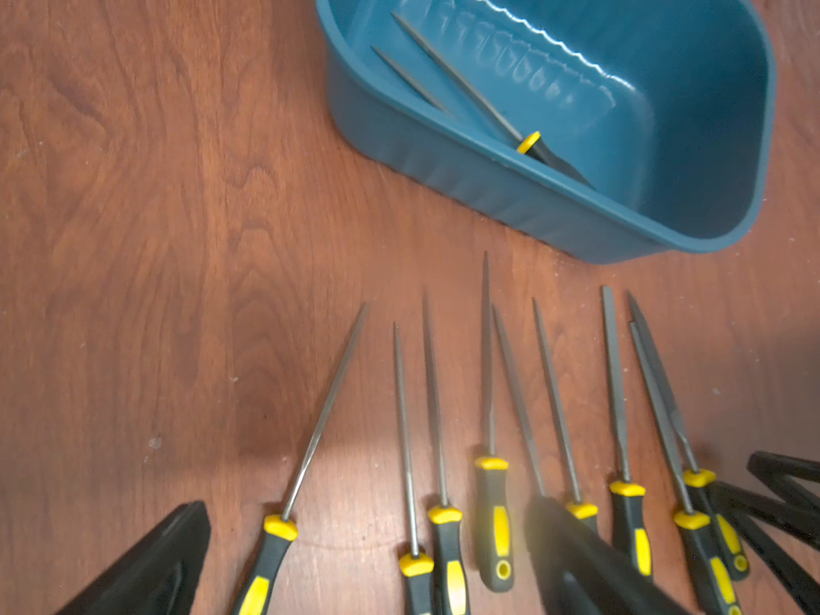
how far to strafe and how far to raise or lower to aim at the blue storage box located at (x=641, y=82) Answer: 0.188 meters right, then 0.114 meters up
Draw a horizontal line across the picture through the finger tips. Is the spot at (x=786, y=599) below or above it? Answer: below
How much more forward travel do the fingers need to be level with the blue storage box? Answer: approximately 0.219 meters
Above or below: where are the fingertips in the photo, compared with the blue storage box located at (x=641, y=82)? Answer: below
